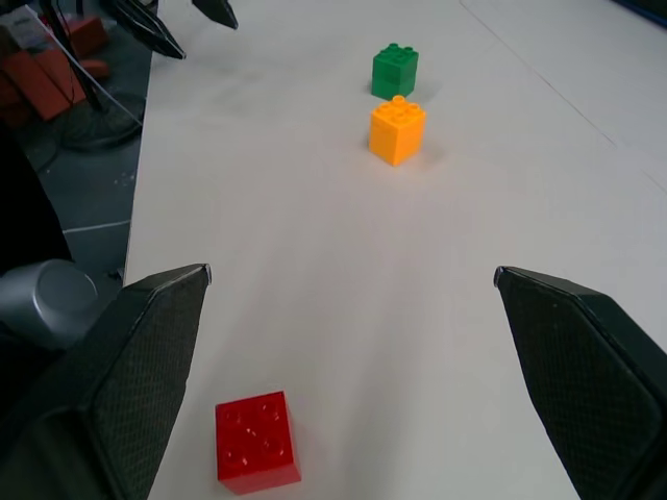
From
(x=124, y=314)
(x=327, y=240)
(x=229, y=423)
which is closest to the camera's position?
(x=124, y=314)

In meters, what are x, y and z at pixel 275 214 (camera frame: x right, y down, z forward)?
(-0.038, -0.026, 0.301)

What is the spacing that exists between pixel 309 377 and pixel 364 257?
88mm

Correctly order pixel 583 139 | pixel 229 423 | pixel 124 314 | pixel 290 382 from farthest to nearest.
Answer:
pixel 583 139 → pixel 290 382 → pixel 229 423 → pixel 124 314

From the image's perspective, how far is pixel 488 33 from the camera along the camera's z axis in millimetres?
477

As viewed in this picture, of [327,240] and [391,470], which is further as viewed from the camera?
[327,240]

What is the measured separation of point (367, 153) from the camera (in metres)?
0.342

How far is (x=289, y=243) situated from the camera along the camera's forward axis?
282 millimetres

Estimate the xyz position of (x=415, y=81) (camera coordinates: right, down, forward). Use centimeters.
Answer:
(8.8, -16.9, 41.4)

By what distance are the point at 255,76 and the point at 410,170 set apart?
0.212 metres

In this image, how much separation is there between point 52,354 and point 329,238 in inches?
11.47

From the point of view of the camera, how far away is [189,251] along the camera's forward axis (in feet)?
0.923

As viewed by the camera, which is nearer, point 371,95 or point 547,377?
point 547,377

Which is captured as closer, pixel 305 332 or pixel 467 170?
pixel 305 332

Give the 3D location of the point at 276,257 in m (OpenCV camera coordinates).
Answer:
(-0.034, 0.006, 0.274)

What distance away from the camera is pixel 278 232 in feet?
0.948

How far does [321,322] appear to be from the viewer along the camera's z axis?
24.0 cm

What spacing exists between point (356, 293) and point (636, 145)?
0.280m

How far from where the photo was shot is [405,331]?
9.19 inches

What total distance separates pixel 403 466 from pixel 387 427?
18 mm

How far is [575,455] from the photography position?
7.0 centimetres

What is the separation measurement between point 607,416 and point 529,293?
28mm

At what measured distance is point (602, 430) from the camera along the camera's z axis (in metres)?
0.063
